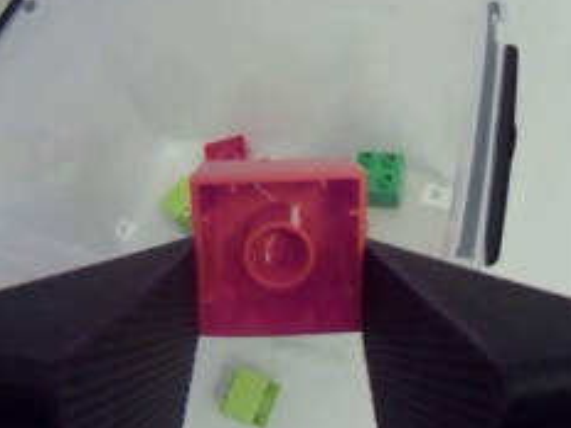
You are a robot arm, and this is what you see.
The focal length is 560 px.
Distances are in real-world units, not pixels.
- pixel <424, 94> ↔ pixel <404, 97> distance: 0.5 in
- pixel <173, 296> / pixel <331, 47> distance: 9.9 in
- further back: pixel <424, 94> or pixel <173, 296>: pixel <424, 94>
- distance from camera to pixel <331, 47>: 12.1 in
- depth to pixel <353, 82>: 12.9 in
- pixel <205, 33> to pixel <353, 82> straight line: 3.8 in
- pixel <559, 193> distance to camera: 13.7 in
